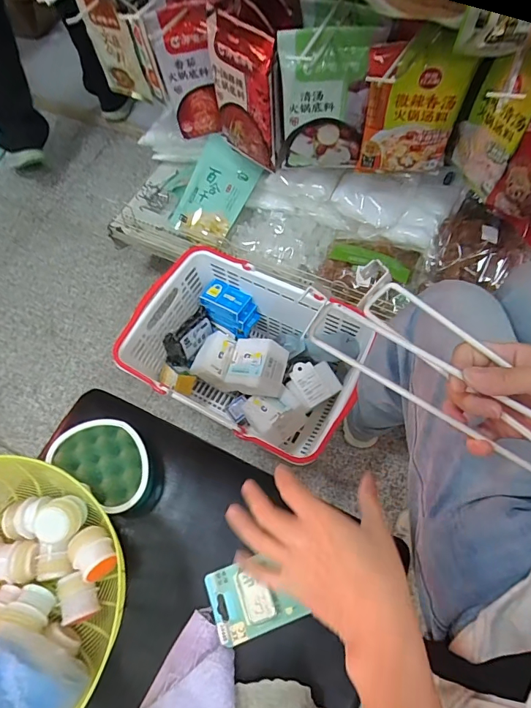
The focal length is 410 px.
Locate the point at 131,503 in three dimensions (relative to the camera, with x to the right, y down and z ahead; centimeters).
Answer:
(-14.6, 16.3, 44.7)

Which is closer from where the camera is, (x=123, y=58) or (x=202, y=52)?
(x=202, y=52)

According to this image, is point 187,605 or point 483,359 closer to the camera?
point 483,359

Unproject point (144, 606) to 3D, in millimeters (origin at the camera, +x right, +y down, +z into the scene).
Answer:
(-126, 263, 428)

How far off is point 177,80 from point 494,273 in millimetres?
668

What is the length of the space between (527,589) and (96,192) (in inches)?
52.59

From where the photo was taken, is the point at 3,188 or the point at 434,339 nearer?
the point at 434,339

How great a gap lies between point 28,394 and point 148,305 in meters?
0.433

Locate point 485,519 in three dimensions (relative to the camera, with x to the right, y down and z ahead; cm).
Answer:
(20.0, 15.1, 37.4)

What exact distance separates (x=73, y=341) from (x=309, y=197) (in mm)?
683

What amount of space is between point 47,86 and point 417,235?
4.609 ft

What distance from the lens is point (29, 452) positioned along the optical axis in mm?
953

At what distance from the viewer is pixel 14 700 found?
1.051 ft

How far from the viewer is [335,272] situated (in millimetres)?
804

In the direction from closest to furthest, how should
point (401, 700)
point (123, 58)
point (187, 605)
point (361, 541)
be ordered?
point (401, 700)
point (361, 541)
point (187, 605)
point (123, 58)

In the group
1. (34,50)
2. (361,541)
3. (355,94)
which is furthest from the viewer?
(34,50)

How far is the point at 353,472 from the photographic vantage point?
2.870 ft

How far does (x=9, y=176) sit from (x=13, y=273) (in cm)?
36.1

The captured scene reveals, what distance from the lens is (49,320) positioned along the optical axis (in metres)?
1.079

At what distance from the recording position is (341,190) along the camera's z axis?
32.34 inches

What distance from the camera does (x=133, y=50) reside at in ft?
2.345

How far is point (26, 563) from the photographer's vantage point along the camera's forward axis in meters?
0.417

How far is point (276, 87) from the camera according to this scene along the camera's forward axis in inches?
25.40
